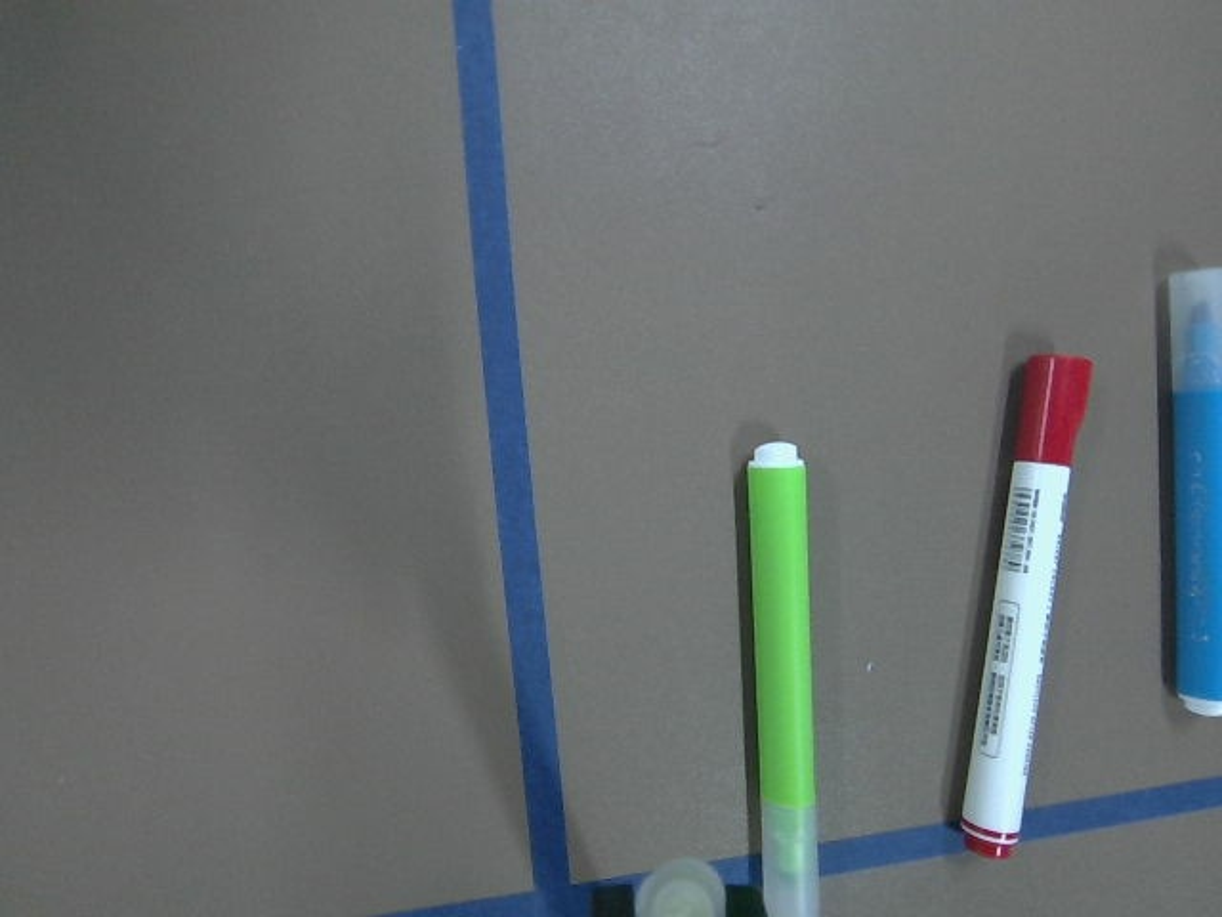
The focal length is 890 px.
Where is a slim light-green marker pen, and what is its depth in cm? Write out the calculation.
Pixel: (774, 472)
Endpoints: (757, 681), (810, 679)
Size in the image = sqrt((810 - 757)^2 + (681 - 679)^2) = 53 px
Real size ≈ 1.4 cm
Depth = focal length * real size / size in the image = 890 * 1.4 / 53 = 23.5 cm
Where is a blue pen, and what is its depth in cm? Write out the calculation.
Pixel: (1194, 291)
Endpoints: (1195, 270), (1195, 713)
Size in the image = 713 - 270 = 443 px
Real size ≈ 13.2 cm
Depth = focal length * real size / size in the image = 890 * 13.2 / 443 = 26.5 cm
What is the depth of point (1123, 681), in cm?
27.0
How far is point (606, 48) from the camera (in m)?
0.235
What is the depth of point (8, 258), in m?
0.212
